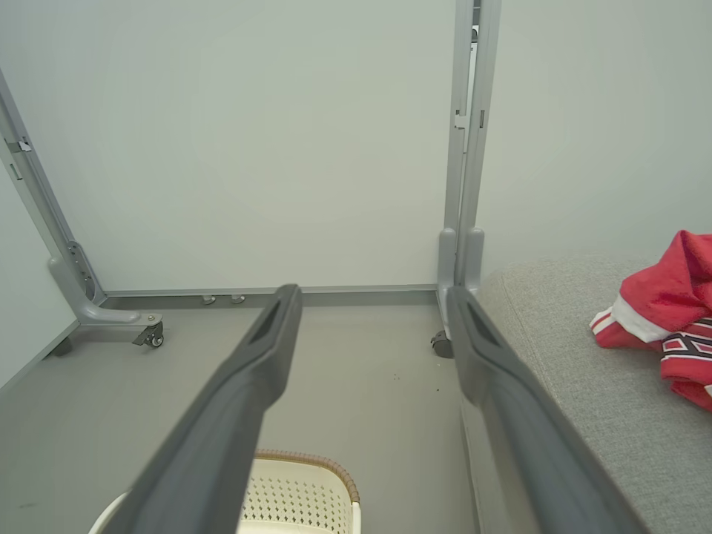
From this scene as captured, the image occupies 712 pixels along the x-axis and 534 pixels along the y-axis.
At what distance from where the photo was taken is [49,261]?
2.681 feet

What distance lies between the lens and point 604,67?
2.223ft

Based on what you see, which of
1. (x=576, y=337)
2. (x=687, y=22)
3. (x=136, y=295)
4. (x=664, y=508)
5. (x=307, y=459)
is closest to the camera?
(x=664, y=508)

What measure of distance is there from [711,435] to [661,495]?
6.6cm

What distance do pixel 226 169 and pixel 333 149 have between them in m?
0.251

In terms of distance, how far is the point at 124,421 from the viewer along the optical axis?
2.398ft

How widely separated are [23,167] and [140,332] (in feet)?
1.478

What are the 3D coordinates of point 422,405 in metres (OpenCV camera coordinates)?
(0.132, 0.275, 0.718)

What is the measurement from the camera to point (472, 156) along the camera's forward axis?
784 millimetres

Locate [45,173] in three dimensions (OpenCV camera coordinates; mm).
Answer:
(-741, -222, 848)

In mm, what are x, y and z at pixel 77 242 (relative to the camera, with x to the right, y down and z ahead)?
(-726, -65, 935)

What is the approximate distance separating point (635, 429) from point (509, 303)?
0.675 feet

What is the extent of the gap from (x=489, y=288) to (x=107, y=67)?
0.857 m

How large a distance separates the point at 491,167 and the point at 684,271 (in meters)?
0.555

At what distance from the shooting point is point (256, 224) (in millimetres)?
893

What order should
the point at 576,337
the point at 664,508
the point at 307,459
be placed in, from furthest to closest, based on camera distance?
the point at 307,459, the point at 576,337, the point at 664,508

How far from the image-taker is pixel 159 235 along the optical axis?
0.920m

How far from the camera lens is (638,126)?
72.5 cm

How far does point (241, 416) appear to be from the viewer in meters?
0.071

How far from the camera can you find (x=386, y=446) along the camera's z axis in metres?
0.648

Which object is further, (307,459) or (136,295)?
(136,295)

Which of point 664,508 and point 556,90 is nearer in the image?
point 664,508

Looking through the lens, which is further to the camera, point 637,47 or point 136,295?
point 136,295
